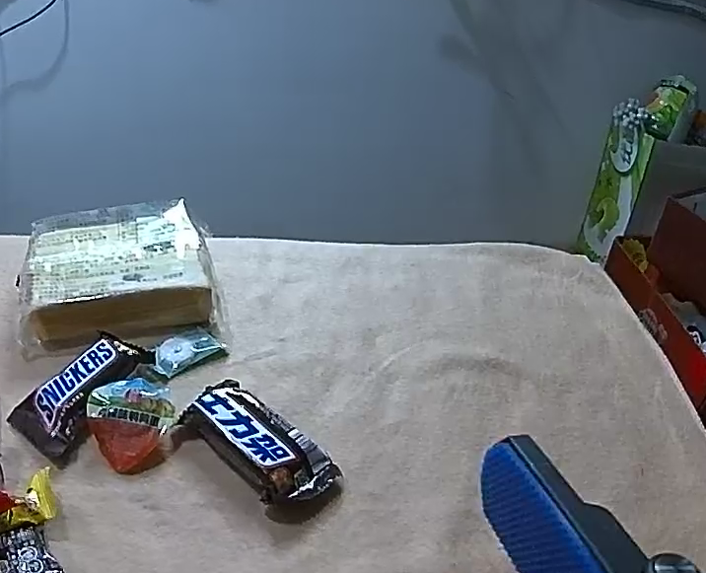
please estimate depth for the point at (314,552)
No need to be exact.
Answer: 9 inches
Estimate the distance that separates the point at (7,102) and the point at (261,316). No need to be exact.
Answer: 24 inches
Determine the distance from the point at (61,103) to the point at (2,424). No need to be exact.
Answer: 24 inches
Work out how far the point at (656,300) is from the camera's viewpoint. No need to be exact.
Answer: 30 inches
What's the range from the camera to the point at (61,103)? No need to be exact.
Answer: 28 inches
